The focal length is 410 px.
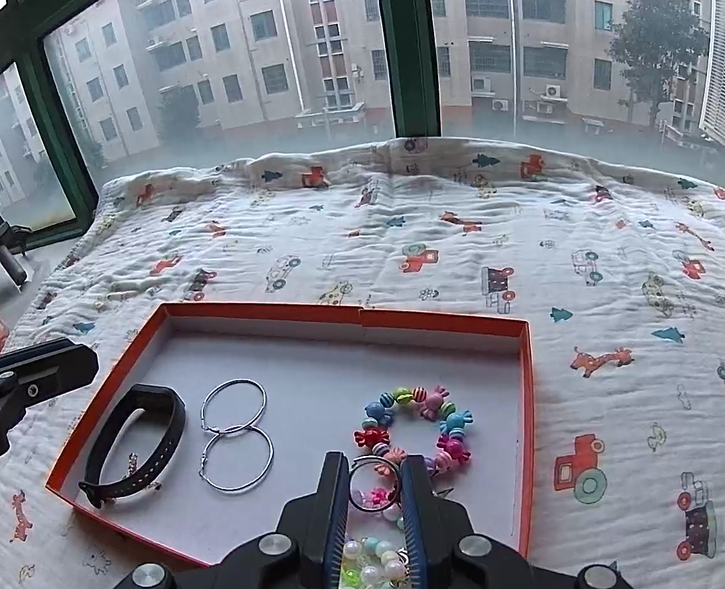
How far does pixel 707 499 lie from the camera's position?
0.162 m

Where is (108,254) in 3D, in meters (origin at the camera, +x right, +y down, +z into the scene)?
(-0.364, -0.070, 0.514)

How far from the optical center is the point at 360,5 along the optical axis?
1.402 ft

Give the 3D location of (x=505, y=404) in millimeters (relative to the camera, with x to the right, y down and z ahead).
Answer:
(92, 69, 246)

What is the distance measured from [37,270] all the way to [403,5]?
0.758 m

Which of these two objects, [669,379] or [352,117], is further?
[352,117]

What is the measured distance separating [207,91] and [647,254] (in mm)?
603

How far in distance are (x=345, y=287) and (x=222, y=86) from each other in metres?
0.390

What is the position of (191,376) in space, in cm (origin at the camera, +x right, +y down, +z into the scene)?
(-13.8, 6.2, 30.7)

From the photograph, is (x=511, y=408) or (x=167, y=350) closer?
(x=511, y=408)

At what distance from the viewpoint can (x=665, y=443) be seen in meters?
0.201

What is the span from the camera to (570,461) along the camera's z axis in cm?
20.9

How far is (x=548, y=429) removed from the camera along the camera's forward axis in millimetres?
229

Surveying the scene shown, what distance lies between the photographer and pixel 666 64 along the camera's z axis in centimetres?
37.2

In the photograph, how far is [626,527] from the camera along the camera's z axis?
0.548ft

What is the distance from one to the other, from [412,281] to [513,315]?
0.093 meters

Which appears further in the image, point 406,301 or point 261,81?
point 261,81

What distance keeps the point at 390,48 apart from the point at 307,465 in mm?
465

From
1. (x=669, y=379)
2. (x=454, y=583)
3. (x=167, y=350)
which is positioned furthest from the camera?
(x=167, y=350)

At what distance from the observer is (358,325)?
30.3 cm

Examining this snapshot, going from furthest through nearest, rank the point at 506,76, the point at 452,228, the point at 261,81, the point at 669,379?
the point at 261,81, the point at 506,76, the point at 452,228, the point at 669,379

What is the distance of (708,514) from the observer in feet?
0.505

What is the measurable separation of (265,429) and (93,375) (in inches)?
5.05
